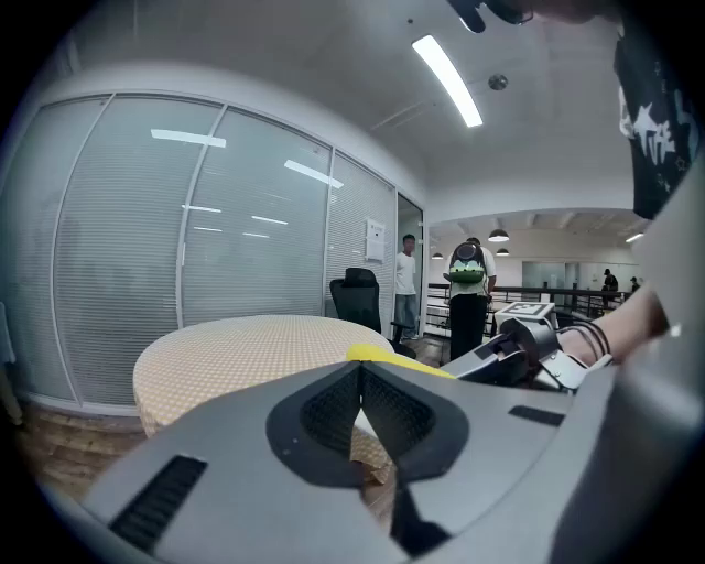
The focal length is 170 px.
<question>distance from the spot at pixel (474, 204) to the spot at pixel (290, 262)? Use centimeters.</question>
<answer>293.3 centimeters</answer>
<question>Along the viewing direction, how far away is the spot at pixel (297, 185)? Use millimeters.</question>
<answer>1236 millimeters</answer>
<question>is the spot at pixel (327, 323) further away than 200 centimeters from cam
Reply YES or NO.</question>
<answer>NO</answer>
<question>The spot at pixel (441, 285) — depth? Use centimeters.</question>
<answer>284.1 centimeters</answer>
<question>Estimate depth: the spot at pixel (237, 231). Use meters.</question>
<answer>0.972 meters</answer>
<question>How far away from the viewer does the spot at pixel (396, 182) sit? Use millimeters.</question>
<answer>2104 millimeters</answer>
